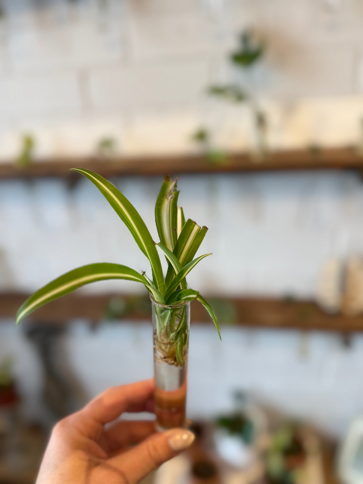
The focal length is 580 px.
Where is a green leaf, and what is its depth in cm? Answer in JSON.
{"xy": [75, 283], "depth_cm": 35.7}
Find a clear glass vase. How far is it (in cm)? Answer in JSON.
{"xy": [171, 362], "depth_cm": 43.5}
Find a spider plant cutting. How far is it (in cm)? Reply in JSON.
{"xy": [157, 286], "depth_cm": 41.2}
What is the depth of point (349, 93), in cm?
60.4
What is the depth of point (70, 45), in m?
0.622
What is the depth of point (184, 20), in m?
0.594
